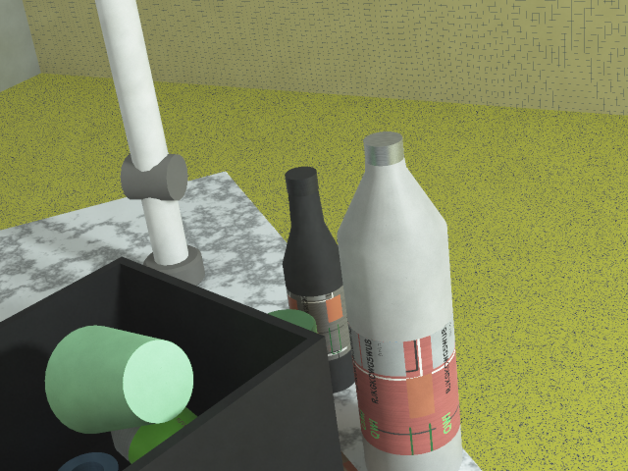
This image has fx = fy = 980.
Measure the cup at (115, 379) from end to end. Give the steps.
Real size: about 11.9 cm
Opposite edges: (45, 379), (192, 379)
Apparent size = 192 - 45 = 147 px
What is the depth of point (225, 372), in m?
0.87
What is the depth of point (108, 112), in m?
4.25
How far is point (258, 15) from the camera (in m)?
4.11
